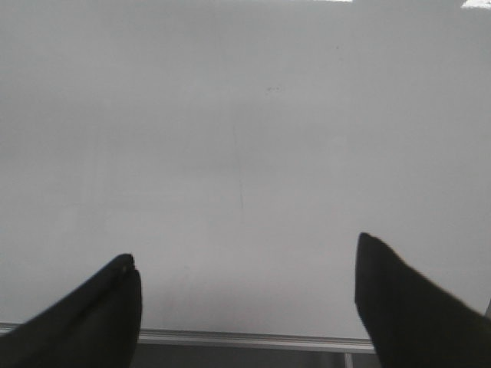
Along the gripper's forward direction, how far do the fingertips have left to the whiteboard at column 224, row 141? (in millimetres) Number only. 191
So if I just push forward from here, do I pass within 40 mm of the whiteboard? yes
